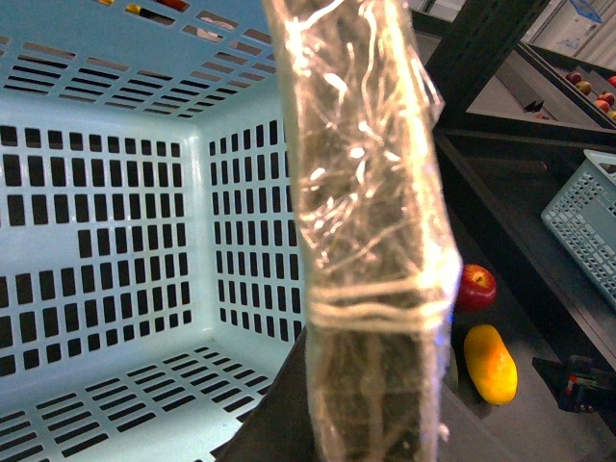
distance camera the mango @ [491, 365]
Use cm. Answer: 58.1
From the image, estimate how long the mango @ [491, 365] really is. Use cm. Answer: 12.0
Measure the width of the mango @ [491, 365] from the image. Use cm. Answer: 6.9
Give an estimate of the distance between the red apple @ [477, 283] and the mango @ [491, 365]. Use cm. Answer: 13.8
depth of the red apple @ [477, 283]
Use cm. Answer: 65.5
